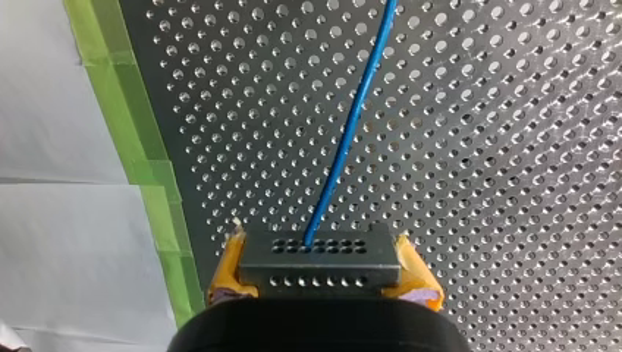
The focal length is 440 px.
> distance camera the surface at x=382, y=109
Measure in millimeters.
Roughly 372 mm from the viewpoint.
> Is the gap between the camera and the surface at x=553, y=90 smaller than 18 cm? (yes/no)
No.
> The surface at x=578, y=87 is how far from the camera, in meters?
Somewhere near 0.344 m.
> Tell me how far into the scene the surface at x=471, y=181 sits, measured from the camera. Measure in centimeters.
The surface at x=471, y=181 sits about 39.1 cm away.
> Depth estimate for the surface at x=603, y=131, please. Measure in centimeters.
Somewhere near 35.5 cm.
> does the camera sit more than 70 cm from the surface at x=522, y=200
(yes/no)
No.
